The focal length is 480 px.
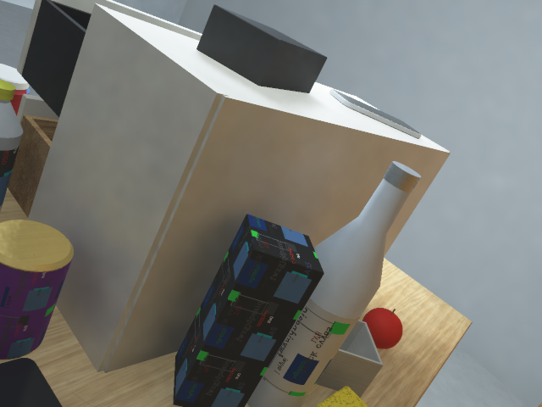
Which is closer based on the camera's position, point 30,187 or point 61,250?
point 61,250

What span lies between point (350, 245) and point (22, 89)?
61.1 centimetres

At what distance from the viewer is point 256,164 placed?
1.464 feet

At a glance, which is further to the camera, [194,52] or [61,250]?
[194,52]

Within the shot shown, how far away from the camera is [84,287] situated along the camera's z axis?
0.488 metres

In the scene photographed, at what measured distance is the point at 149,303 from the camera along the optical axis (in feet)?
1.504

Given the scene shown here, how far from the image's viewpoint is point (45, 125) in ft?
2.111

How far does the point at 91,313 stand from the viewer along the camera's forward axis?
1.575ft

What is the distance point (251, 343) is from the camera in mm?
458

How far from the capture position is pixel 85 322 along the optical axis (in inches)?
19.14

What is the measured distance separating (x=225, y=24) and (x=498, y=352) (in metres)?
2.413

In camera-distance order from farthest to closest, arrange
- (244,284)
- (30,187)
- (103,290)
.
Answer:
(30,187)
(103,290)
(244,284)

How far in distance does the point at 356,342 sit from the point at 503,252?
1995 millimetres

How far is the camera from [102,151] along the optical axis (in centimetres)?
46.8

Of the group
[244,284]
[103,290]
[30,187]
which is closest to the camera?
[244,284]

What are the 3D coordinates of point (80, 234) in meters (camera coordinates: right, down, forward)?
(-0.196, 0.032, 0.494)

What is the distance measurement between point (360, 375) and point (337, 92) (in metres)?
0.392

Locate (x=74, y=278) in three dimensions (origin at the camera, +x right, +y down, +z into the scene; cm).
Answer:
(-20.5, 7.8, 50.1)

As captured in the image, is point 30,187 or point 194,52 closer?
point 194,52

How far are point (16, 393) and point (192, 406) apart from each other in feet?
0.533

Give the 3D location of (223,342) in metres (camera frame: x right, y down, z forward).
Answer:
(-0.044, 0.130, 0.452)

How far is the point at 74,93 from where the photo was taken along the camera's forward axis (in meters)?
0.502

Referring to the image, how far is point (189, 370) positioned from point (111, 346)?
7.9cm
